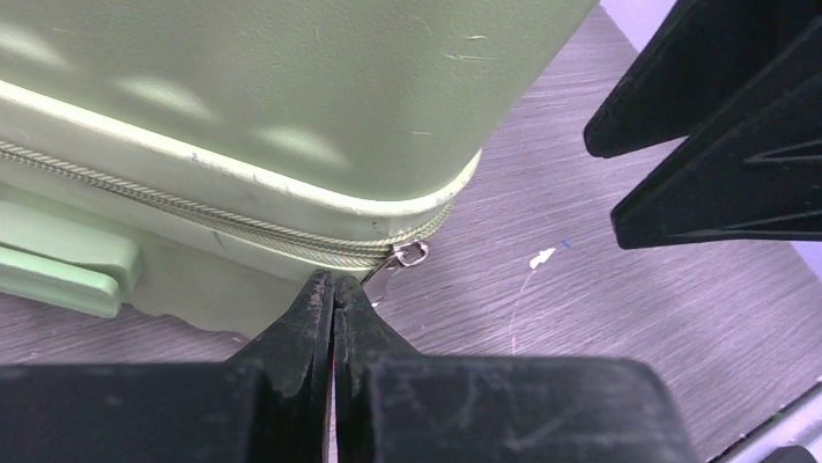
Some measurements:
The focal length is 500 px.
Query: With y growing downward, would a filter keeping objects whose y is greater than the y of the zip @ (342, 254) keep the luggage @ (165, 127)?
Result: No.
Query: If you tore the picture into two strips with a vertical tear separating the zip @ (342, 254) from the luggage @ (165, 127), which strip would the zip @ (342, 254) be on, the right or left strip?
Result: Right.
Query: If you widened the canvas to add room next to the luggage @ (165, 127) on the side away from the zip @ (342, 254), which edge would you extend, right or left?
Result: Left.
